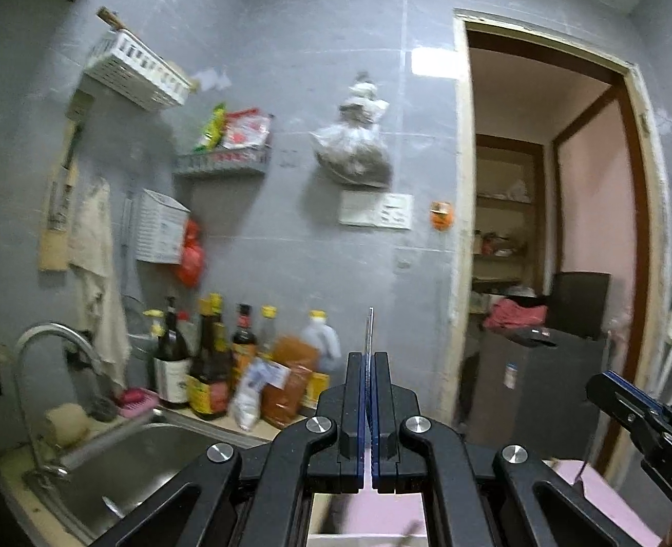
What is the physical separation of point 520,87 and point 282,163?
172.5 centimetres

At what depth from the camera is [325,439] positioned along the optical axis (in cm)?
7.5

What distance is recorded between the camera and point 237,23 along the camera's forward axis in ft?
2.750

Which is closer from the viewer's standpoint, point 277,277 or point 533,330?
point 277,277

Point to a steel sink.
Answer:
(120, 469)

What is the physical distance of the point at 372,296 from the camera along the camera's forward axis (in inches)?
29.72

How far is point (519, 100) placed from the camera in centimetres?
163.0

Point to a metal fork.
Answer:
(370, 333)

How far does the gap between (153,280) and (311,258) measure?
0.422 meters

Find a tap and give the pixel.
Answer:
(49, 329)

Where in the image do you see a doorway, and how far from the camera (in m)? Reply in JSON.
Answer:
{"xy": [541, 253], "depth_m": 1.722}

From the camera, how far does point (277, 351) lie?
724 mm

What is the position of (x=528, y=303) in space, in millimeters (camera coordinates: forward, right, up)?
(1658, 1162, -179)

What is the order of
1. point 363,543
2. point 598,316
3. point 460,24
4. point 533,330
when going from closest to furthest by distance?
1. point 363,543
2. point 460,24
3. point 598,316
4. point 533,330

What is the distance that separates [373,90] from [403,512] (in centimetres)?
89.2

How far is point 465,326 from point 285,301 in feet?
1.522

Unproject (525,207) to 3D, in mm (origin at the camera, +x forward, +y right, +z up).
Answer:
(1839, 1280, 462)

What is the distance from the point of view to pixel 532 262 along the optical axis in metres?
1.796

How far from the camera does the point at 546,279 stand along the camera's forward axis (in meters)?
1.692

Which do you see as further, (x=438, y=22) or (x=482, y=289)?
(x=482, y=289)

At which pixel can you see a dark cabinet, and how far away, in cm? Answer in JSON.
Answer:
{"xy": [531, 387], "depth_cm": 98.2}

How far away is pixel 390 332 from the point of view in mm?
747
